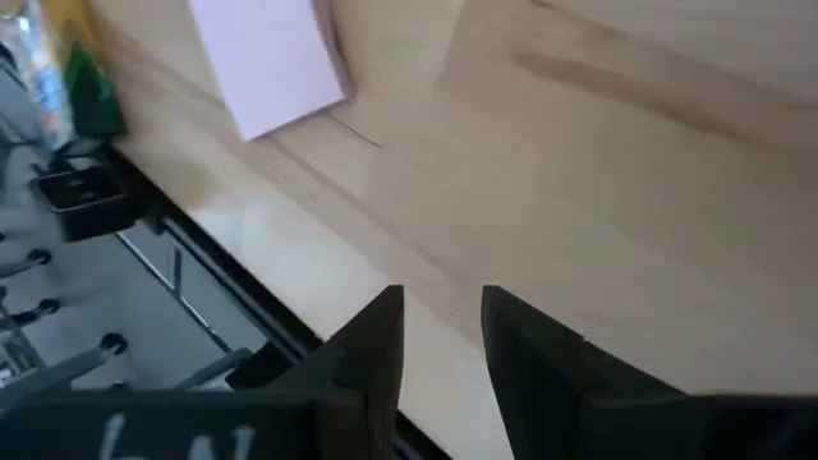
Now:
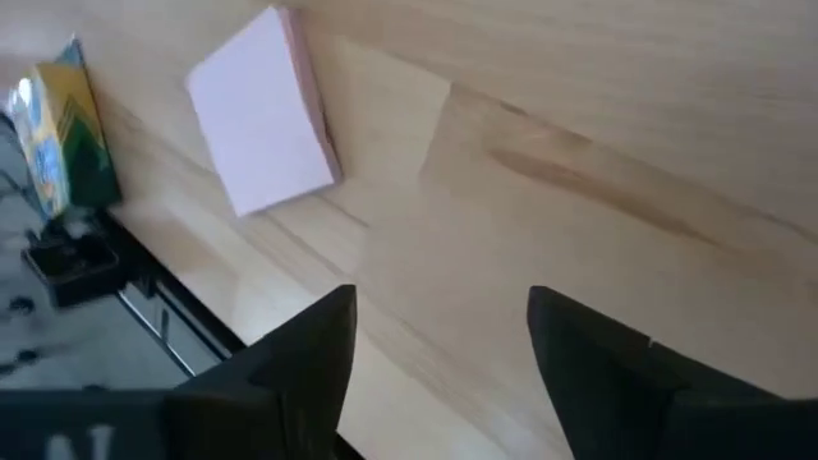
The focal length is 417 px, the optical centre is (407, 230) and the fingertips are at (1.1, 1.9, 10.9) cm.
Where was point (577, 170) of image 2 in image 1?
[605, 69]
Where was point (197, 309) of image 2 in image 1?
[208, 246]
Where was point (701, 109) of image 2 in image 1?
out of view
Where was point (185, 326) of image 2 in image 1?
[198, 263]
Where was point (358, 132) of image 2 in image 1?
[369, 41]
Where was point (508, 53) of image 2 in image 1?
out of view
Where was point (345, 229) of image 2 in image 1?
[355, 150]
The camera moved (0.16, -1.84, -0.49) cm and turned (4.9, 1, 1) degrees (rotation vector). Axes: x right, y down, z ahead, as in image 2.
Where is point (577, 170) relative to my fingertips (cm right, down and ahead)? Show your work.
In image 1: (605, 69)
Lens distortion: small
With the camera's turn undone = (605, 69) rotated by (-4.9, -1, -1) degrees = (588, 107)
Shift in y = 107 − 170 = -63 px
Pixels from centre = 107 − 230 = -123 px
Depth = (focal length × move down − pixels from centre × move ahead) ÷ shift = (417 × (-1.84) − (-123) × (-0.49)) ÷ (-63) = (-767.28 − 60.27) ÷ (-63) = -827.55 ÷ (-63) = 13.1 cm
Right of the camera = (x − centre x) × depth ÷ focal length = (577 − 407) × 13.1 ÷ 417 = 5.3 cm
Down from the camera = (y − centre y) × depth ÷ focal length = (170 − 230) × 13.1 ÷ 417 = -1.9 cm
From the fingertips = (right, down, depth) − fingertips = (5.3, -1.9, 13.1) − (1.1, 1.9, 10.9) = (4.2, -3.8, 2.2) cm
Between the fingers? no
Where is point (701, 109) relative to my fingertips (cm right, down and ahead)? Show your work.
In image 1: out of view, so can't triangulate
Estimated depth ≈ 10.8 cm
Right of the camera = (x − centre x) × depth ÷ focal length = (701 − 407) × 10.8 ÷ 417 = 7.6 cm
Down from the camera = (y − centre y) × depth ÷ focal length = (109 − 230) × 10.8 ÷ 417 = -3.1 cm
From the fingertips = (right, down, depth) − fingertips = (7.6, -3.1, 10.8) − (1.1, 1.9, 10.9) = (6.5, -5.0, -0.1) cm
Between the fingers? no
